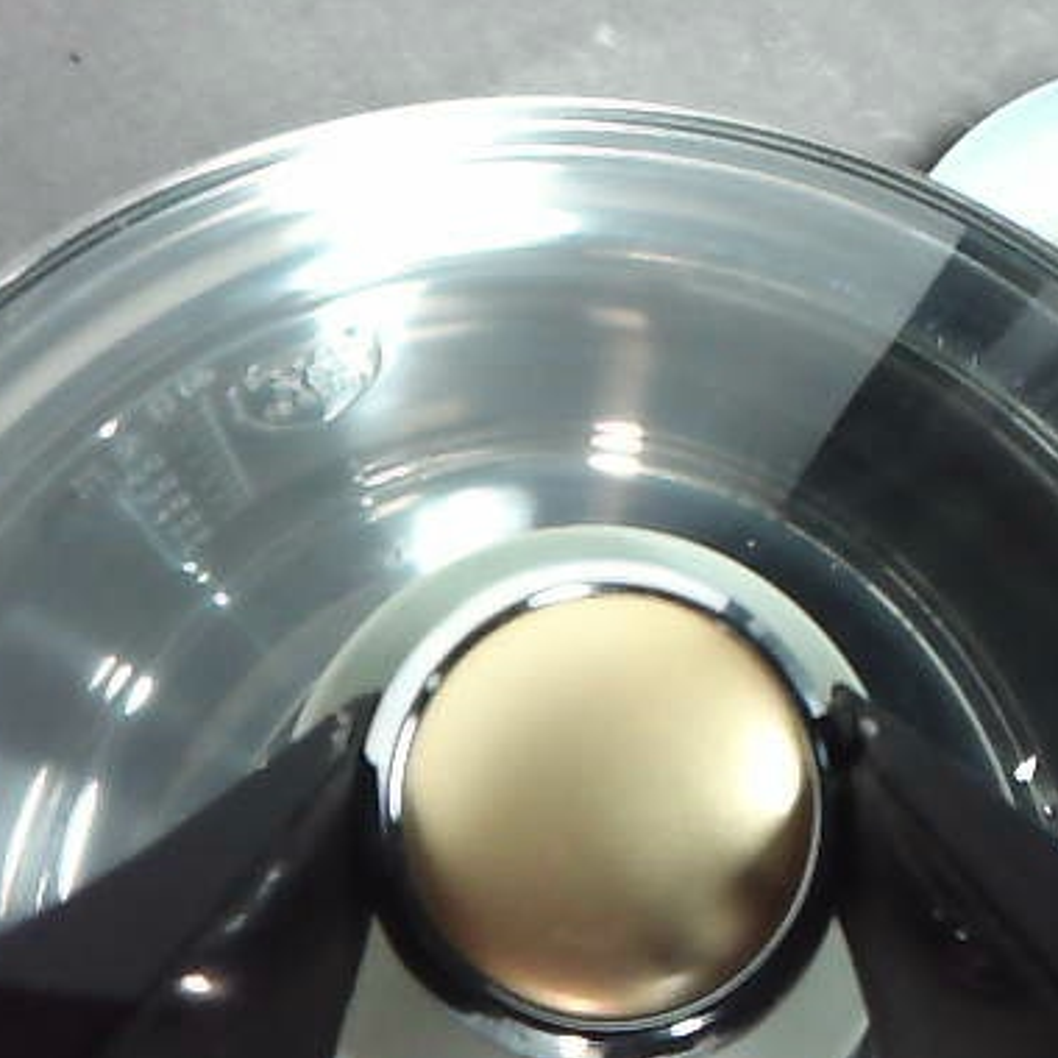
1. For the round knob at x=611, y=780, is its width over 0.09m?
No.
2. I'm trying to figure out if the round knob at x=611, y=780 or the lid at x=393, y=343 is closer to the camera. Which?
round knob
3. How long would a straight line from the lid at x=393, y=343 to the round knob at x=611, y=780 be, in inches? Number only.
4.8
